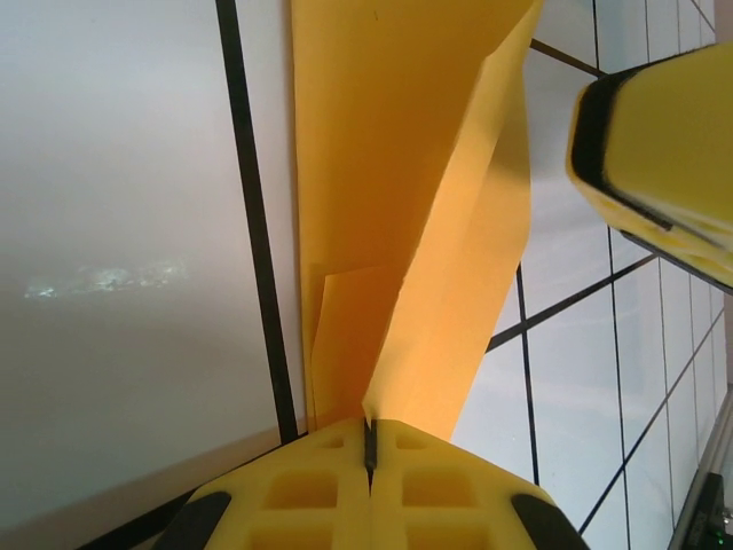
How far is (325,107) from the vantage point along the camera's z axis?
0.303 ft

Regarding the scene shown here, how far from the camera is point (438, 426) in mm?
119

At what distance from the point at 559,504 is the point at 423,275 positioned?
0.132 m

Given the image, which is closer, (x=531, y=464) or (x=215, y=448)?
(x=215, y=448)

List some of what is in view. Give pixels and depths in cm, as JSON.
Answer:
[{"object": "paper", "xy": [389, 172], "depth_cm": 10.2}]

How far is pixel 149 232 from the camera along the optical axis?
6.9 centimetres

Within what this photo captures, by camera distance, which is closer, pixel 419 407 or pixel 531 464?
pixel 419 407

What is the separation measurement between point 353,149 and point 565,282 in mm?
125

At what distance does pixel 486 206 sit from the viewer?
5.36 inches

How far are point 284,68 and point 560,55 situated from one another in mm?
146

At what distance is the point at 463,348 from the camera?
0.127 m

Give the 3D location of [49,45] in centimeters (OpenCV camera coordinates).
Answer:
(-4.2, -3.1, 6.0)

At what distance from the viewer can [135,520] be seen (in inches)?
2.66

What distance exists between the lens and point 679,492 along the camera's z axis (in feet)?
1.100

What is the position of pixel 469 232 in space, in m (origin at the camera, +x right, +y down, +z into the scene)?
(0.030, -0.013, 0.129)

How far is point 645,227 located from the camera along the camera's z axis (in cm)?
8.4

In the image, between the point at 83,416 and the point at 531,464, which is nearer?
the point at 83,416

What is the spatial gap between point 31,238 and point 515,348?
138mm
